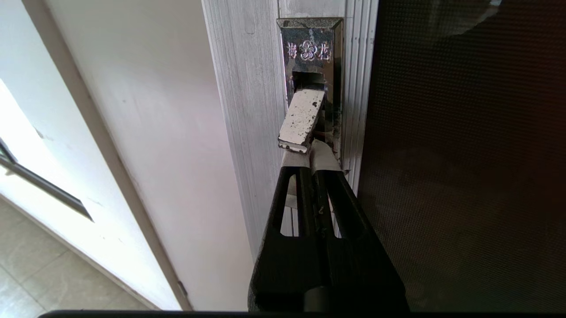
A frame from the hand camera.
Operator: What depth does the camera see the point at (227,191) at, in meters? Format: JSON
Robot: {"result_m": 0.562}
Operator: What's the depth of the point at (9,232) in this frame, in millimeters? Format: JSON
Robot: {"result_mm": 2084}
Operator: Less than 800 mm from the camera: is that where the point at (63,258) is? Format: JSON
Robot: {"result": false}
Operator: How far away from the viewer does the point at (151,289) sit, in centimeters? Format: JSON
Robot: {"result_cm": 128.0}
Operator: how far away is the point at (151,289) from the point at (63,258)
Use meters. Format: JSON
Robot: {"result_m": 1.008}
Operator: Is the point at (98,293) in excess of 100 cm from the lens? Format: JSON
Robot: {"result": true}
